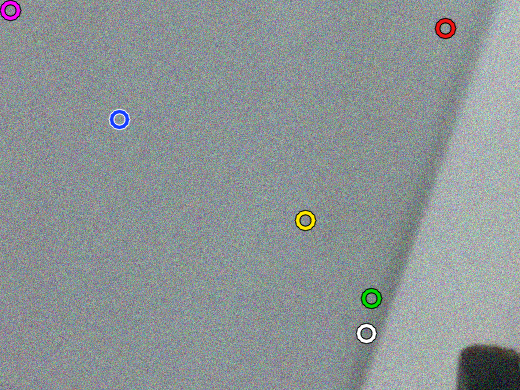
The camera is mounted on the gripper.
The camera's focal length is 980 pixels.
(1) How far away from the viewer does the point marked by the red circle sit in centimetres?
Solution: About 63.9 cm
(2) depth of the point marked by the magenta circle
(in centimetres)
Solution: About 45.4 cm
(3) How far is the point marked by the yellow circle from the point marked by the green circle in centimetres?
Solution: About 10.2 cm
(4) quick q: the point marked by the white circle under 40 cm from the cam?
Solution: No
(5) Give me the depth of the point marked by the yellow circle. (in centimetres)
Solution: About 62.2 cm
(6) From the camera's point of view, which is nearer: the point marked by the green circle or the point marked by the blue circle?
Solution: The point marked by the blue circle
